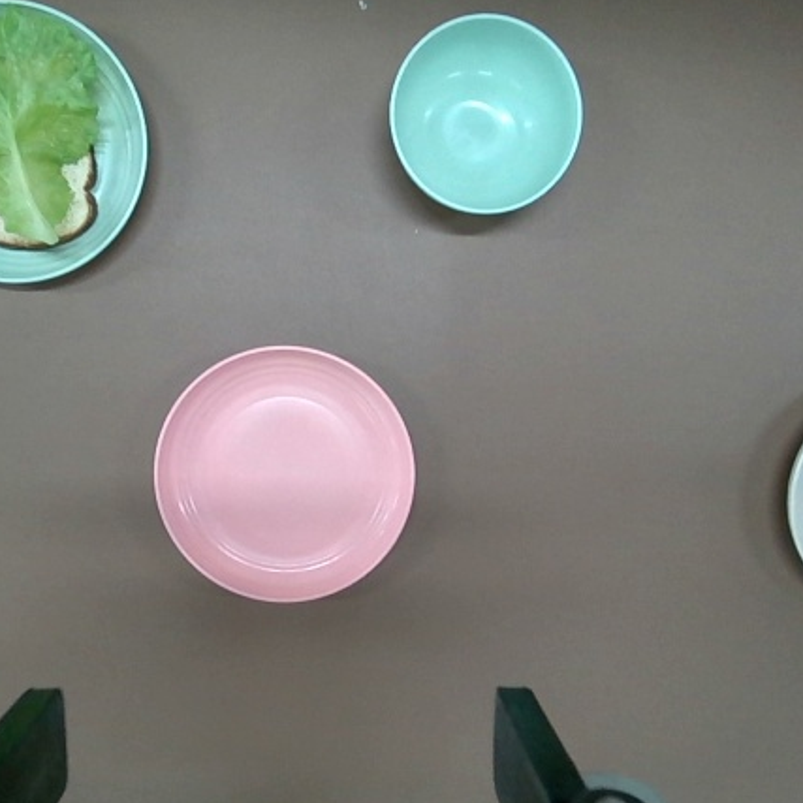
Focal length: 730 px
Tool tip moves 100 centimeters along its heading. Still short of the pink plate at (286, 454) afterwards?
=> No
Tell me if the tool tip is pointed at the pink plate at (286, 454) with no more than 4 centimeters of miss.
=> Yes
